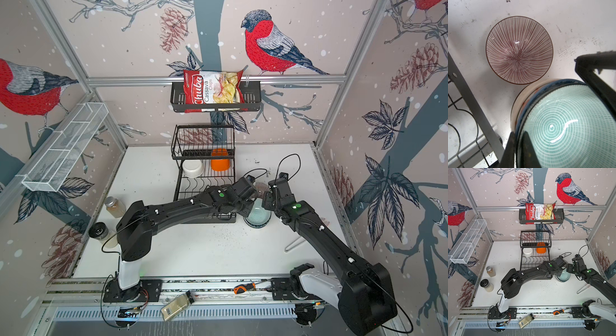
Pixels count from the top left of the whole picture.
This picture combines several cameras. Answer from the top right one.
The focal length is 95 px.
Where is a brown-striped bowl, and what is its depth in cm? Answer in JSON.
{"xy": [519, 50], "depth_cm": 20.5}
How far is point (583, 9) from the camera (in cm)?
25.3
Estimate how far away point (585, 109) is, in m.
0.117
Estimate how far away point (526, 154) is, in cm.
6.6
